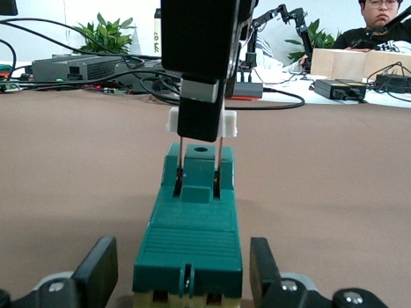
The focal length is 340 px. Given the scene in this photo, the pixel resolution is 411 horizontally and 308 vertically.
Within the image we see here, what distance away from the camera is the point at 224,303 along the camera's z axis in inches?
5.46

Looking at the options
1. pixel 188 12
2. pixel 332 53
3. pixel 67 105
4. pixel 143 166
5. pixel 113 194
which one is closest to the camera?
pixel 188 12

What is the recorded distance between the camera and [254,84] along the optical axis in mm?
671

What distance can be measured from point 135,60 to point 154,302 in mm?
674

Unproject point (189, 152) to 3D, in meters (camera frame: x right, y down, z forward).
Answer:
(-0.010, -0.002, 0.207)

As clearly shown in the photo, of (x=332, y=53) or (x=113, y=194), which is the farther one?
(x=332, y=53)

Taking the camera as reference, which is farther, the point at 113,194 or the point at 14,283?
the point at 113,194

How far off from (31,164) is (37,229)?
0.383 feet

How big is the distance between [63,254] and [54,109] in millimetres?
379

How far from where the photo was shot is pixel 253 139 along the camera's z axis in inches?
15.87

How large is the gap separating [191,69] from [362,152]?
291mm

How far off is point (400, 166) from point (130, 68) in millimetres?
523

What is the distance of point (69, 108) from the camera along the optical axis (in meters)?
0.523

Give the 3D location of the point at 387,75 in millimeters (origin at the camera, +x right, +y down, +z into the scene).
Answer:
(474, -205, 866)

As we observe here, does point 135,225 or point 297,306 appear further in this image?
point 135,225

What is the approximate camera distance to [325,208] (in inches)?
9.67

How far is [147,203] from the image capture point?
246mm

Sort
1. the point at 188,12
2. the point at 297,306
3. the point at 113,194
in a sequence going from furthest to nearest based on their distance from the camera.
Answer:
the point at 113,194 > the point at 188,12 > the point at 297,306

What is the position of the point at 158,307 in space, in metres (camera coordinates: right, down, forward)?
(-0.019, 0.062, 0.140)

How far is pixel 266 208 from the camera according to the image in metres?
0.243

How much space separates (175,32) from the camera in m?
0.134

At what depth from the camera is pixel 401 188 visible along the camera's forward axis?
0.281 meters

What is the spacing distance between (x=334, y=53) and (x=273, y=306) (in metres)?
1.033
